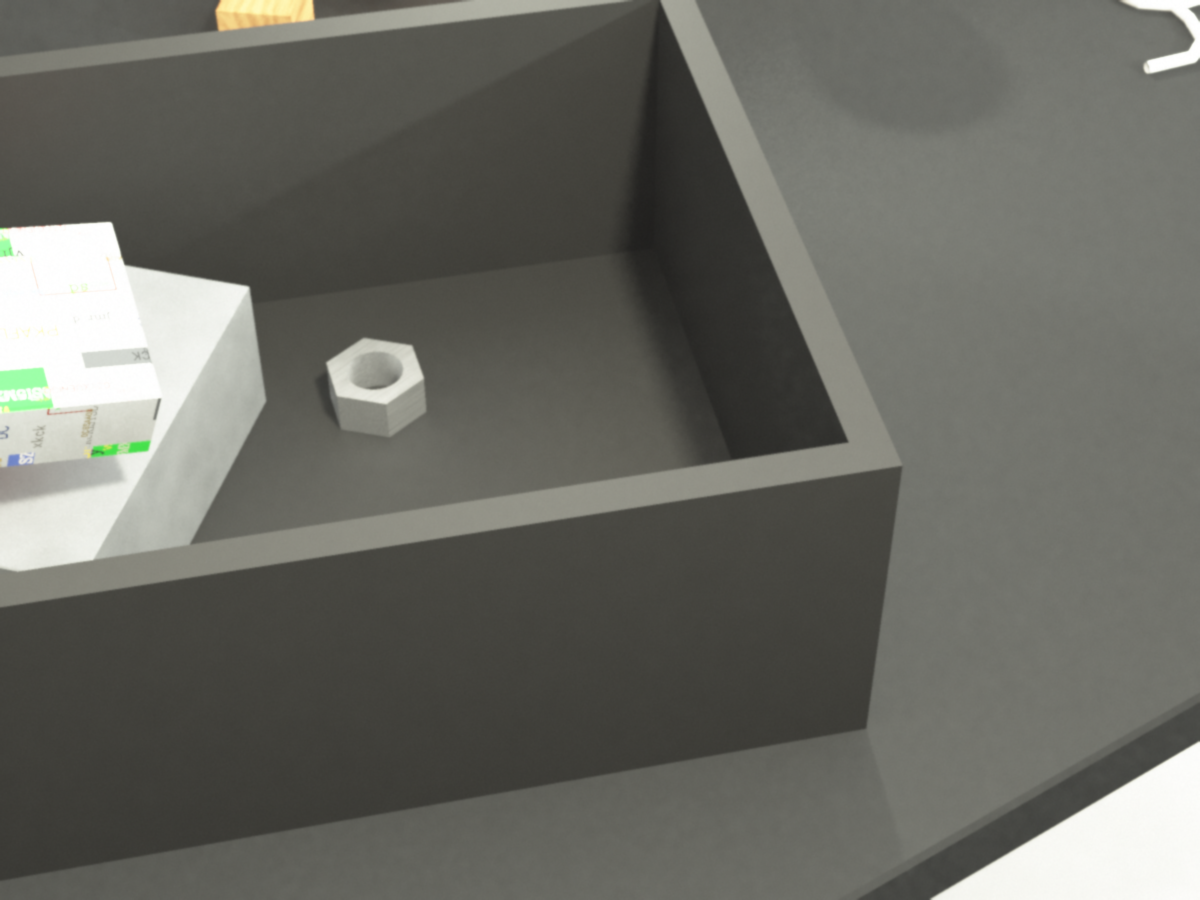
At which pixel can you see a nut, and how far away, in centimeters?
(376,371), 80.6 centimeters

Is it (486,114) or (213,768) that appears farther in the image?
(486,114)

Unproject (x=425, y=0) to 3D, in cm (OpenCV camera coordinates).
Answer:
(-8.0, -20.7, 100.1)

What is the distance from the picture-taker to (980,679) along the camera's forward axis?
71.4cm

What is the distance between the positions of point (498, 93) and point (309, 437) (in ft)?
0.474

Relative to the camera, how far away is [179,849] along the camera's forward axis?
66.7cm

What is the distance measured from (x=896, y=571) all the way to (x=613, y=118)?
206mm

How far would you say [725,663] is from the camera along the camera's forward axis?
0.661 metres

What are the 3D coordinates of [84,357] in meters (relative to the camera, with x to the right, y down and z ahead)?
(-0.154, -0.028, 0.649)

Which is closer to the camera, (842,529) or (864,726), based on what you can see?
(842,529)

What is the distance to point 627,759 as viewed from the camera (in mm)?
684

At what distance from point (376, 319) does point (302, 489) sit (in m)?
0.094

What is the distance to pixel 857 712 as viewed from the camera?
2.272ft

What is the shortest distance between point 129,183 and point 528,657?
0.268 metres

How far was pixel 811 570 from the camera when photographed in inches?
25.15

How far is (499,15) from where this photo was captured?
778 millimetres

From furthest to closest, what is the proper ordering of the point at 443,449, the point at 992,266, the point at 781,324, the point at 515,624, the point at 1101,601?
1. the point at 992,266
2. the point at 443,449
3. the point at 1101,601
4. the point at 781,324
5. the point at 515,624

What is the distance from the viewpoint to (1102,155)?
91.7cm
